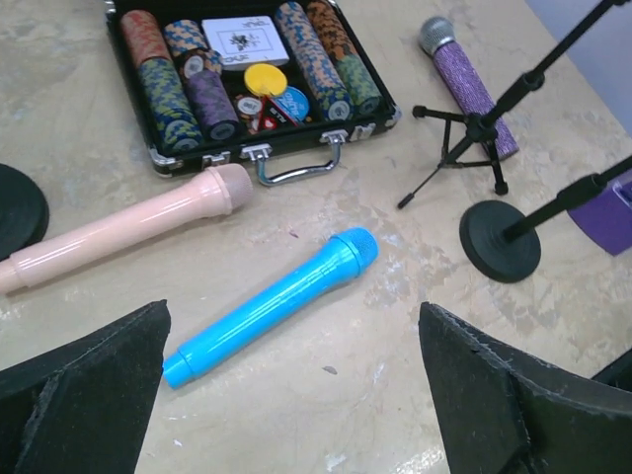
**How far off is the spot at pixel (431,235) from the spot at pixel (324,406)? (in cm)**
approximately 23.6cm

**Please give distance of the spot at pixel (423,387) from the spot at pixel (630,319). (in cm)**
approximately 32.7cm

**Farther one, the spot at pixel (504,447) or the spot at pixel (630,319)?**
the spot at pixel (630,319)

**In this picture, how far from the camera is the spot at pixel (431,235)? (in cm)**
approximately 50.7cm

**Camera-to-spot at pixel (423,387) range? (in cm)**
approximately 42.5cm

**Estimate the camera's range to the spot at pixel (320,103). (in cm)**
approximately 50.4cm

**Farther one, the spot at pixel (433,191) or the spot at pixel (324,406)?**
the spot at pixel (433,191)

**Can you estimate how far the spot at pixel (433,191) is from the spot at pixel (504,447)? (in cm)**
approximately 47.8cm

